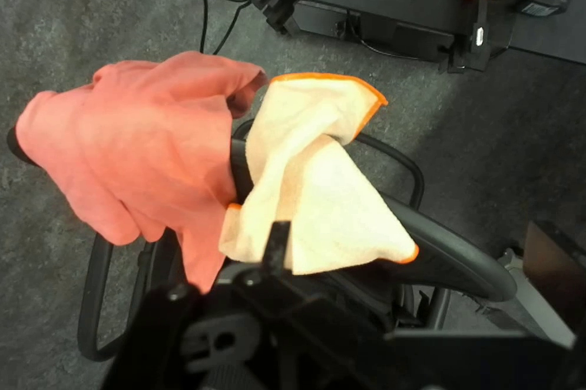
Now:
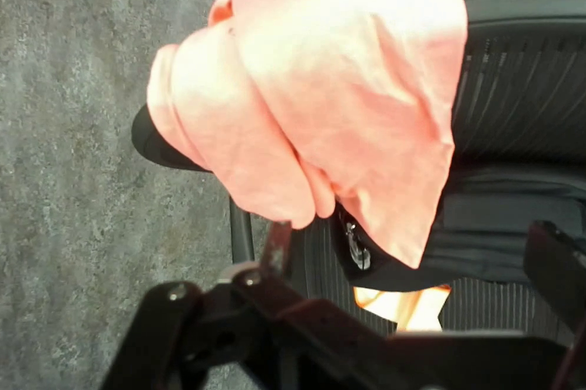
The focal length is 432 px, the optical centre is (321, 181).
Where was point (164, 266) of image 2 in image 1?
[60, 232]
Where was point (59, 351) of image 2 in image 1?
out of view
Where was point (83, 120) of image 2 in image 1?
[29, 74]
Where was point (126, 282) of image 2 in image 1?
[17, 235]
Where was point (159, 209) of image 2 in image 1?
hidden
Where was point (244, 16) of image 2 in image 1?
[93, 99]
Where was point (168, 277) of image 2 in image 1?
[60, 243]
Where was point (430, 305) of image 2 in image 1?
hidden
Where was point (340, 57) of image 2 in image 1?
[142, 149]
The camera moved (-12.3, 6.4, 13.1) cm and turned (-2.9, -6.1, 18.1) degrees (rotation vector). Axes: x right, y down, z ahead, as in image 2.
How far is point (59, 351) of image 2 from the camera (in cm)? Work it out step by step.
Match in image 1: out of view, so can't triangulate
Depth by eye ≈ 159.3 cm
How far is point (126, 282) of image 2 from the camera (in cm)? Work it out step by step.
Match in image 1: (17, 235)
Lens distortion: small
Corrected for the turn = (17, 235) rotated by (2.9, 6.1, -18.1) degrees = (109, 289)
Parallax in x = 109 - 126 = -17 px
Pixels from centre = 109 - 321 = -212 px
Depth = (focal length × move right - pixels from centre × move ahead) / parallax = (432 × (-12.3) - (-212) × 13.1) / (-17) = (-5313.6 - (-2777.2)) / (-17) = -2536.4 / (-17) = 149.2 cm
